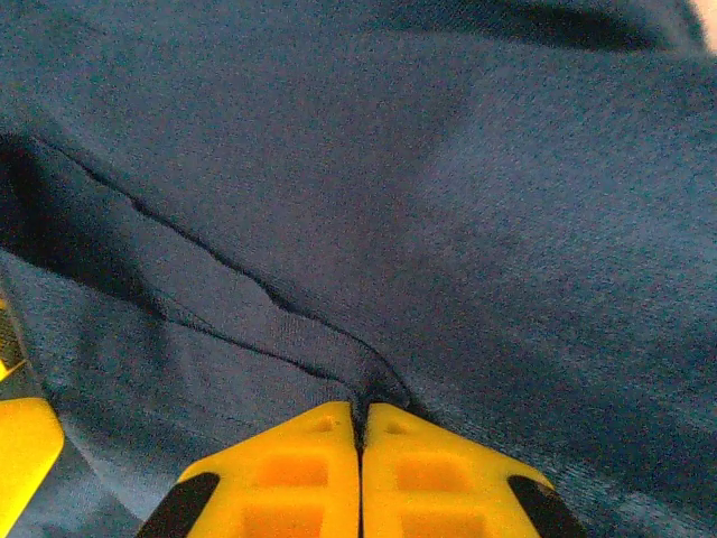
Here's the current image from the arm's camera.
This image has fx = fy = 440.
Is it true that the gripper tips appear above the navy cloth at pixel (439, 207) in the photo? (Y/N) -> N
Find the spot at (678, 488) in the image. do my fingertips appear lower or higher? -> higher
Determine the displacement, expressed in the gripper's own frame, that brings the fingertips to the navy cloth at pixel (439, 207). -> 0.013m right, 0.047m up, 0.007m forward
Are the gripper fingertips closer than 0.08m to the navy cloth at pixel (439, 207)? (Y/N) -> Y
